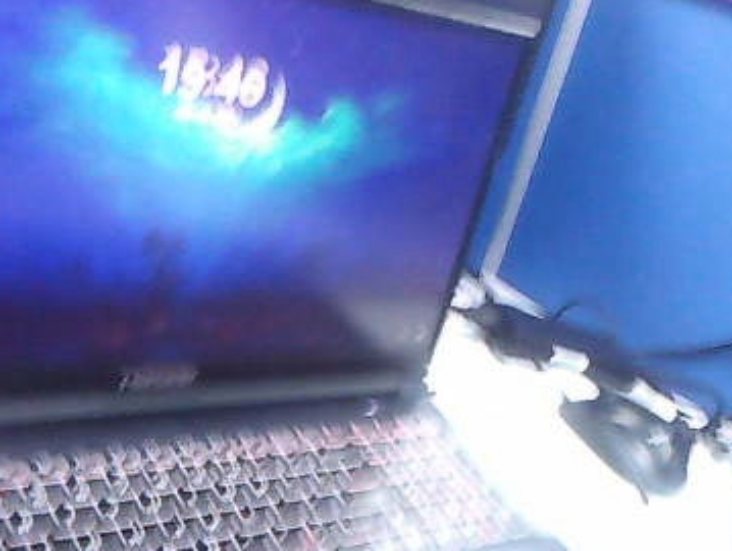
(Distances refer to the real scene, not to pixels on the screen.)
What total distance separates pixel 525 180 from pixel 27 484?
0.70 metres

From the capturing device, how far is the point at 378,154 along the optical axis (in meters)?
0.49

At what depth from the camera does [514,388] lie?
0.66 metres

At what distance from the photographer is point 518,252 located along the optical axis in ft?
3.37

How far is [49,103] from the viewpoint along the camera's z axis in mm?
404

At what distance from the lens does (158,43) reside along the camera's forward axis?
0.41 meters

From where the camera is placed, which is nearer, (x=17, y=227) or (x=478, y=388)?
(x=17, y=227)

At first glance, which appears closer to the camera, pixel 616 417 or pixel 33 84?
pixel 33 84

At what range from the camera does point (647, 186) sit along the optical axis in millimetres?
885

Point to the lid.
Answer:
(133, 164)

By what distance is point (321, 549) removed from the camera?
0.42 metres

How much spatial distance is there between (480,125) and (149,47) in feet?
0.62

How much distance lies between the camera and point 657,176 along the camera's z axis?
87.5 centimetres

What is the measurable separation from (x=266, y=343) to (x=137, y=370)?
0.229 feet

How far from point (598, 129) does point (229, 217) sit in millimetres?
567

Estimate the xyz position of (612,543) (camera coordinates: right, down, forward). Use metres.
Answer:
(0.142, 0.155, 0.519)

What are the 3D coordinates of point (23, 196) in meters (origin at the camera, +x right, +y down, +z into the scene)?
(-0.146, -0.033, 0.417)

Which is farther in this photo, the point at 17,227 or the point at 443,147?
the point at 443,147
